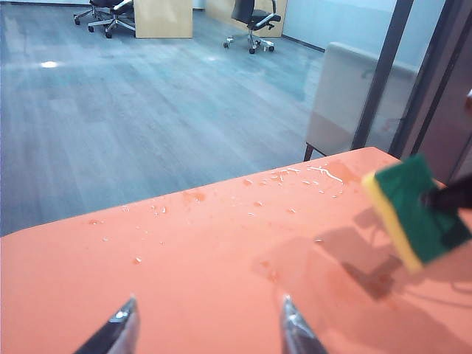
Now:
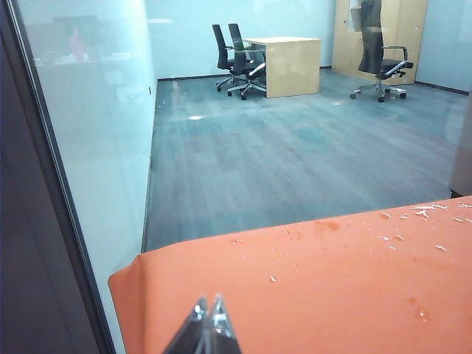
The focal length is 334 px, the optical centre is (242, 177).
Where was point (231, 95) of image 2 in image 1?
[93, 31]
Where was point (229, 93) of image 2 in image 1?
[91, 28]
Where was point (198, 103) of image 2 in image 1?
[50, 38]
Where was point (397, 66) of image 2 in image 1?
[266, 18]
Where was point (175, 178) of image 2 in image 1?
[25, 131]
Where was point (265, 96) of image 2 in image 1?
[133, 36]
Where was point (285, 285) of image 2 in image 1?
[150, 266]
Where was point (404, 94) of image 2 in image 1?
[272, 47]
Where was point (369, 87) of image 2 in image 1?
[241, 37]
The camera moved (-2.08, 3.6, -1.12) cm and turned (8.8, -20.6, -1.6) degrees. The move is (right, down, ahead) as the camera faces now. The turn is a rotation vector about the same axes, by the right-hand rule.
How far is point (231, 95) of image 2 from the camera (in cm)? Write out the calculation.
Match in image 1: (93, 31)
Lens distortion: small
With the camera's turn undone = (93, 31) rotated by (-8.8, 20.6, 1.6) degrees = (229, 96)
Shift in x = 229 − 231 = -2 px, too small to triangulate
Estimated depth ≈ 510.6 cm
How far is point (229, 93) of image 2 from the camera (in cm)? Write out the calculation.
Match in image 1: (91, 28)
Lens distortion: small
With the camera's turn undone = (91, 28) rotated by (-8.8, 20.6, 1.6) degrees = (227, 94)
Shift in x = 227 − 229 = -2 px, too small to triangulate
Estimated depth ≈ 515.2 cm
